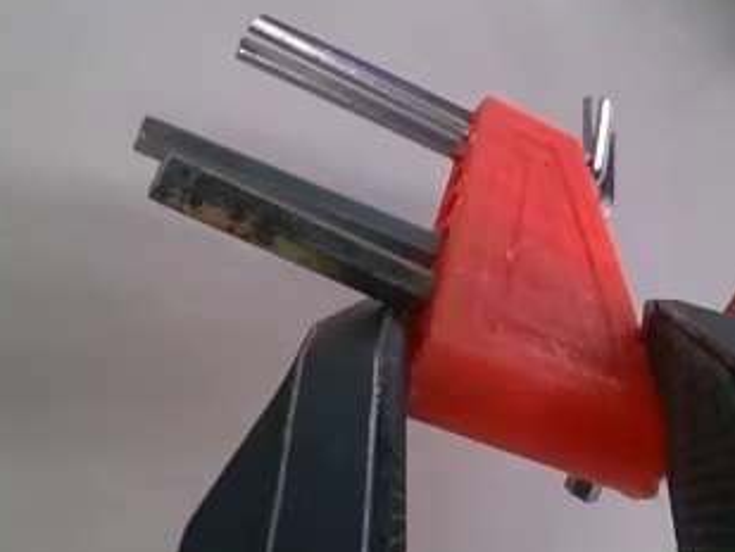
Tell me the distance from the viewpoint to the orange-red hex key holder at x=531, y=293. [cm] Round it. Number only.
10
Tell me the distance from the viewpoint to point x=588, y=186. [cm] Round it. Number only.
12
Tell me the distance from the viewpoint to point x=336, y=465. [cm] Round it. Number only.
7
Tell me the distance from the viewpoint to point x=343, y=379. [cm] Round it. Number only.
8
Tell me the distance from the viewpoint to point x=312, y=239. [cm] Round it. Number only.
9
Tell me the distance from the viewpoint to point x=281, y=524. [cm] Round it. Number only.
6
